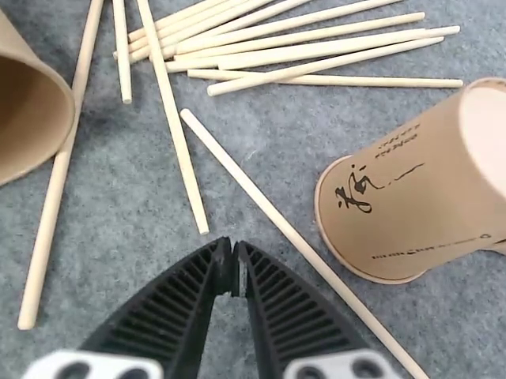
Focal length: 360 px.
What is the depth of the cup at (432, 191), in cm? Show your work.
Physical size ≈ 5.2 cm
Edges: (397, 129), (467, 253)
Size in the image = √((467 − 397)² + (253 − 129)²) = 142 px
Depth = focal length × physical size / size in the image = 360 × 5.2 / 142 = 13.2 cm
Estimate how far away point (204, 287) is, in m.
0.11
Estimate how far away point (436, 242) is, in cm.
13.3
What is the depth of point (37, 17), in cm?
18.3
